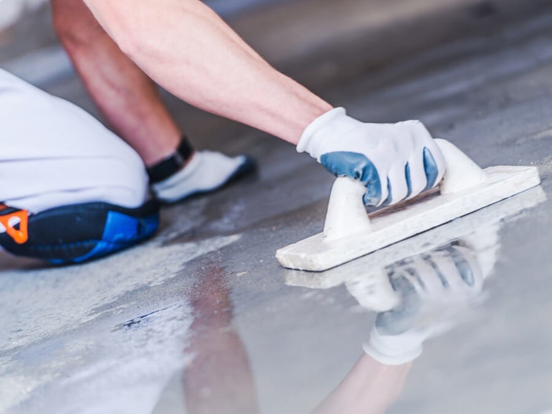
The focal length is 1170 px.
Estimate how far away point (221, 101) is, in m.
1.48
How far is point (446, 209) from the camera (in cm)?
141.6
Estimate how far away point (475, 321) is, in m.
1.08
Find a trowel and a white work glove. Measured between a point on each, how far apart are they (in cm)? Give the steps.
Trowel: pixel (405, 214), depth ≈ 142.5 cm
White work glove: pixel (376, 155), depth ≈ 139.6 cm
Difference in the image plane ≈ 7.9 cm
Depth difference = 142.5 - 139.6 = 2.9 cm
Straight-line distance = √(difference in the image plane² + depth difference²) = √(7.9² + 2.9²) = 8.4 cm
